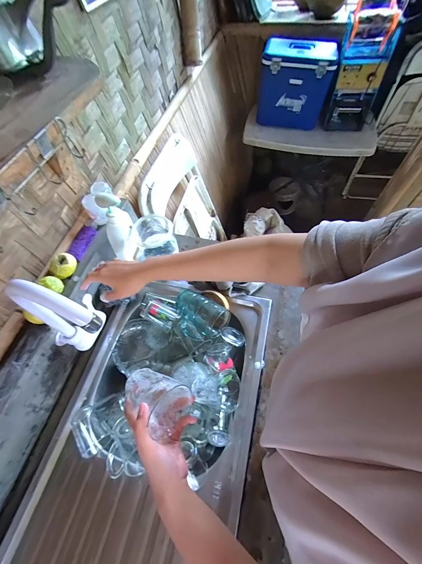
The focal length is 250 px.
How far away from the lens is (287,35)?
4.267ft

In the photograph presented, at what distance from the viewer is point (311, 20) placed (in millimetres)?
1457

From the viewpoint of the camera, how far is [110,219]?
1.858ft

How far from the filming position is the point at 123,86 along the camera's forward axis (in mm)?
777

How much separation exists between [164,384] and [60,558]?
1.385ft

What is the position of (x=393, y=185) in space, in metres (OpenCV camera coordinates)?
(0.832, -0.441, 1.131)

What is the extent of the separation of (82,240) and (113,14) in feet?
2.15

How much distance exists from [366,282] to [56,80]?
55.8 centimetres

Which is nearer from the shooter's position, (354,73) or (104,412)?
(104,412)

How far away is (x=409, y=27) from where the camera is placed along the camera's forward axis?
3.749 feet

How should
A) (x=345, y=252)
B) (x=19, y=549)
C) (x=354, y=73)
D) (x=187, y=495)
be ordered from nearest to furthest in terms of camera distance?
1. (x=345, y=252)
2. (x=187, y=495)
3. (x=19, y=549)
4. (x=354, y=73)

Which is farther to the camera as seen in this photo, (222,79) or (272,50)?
(222,79)

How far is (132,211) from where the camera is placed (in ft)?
2.44

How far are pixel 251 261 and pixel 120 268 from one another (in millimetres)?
231

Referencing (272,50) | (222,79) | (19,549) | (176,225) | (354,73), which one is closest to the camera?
(19,549)

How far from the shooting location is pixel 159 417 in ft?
1.23

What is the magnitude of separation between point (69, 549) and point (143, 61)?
1.30 m

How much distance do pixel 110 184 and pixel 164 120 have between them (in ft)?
1.46

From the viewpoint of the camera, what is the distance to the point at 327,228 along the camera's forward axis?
0.966ft

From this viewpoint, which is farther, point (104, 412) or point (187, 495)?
point (104, 412)

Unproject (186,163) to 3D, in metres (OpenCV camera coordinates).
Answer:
(-0.106, -0.507, 1.060)

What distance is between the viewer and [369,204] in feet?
6.41

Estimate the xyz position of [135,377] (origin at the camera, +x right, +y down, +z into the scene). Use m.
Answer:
(-0.115, 0.145, 0.376)
